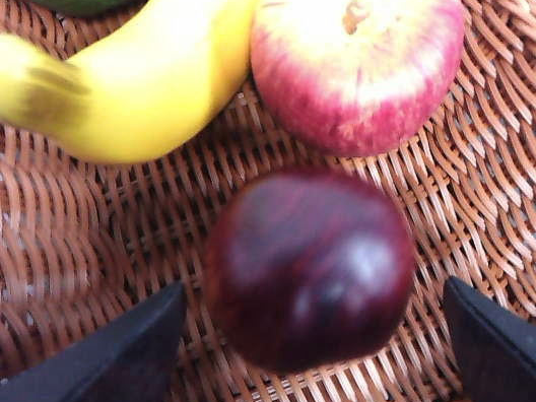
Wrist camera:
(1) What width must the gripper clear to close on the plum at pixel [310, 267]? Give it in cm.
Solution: I'd say 5.8 centimetres.
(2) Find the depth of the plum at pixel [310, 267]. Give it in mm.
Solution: The depth is 111 millimetres.
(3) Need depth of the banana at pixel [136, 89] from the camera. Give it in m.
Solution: 0.127 metres.
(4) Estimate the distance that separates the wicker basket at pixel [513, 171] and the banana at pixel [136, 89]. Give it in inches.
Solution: Best guess: 5.0 inches.
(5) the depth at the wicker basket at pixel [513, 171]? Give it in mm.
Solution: 164 millimetres.
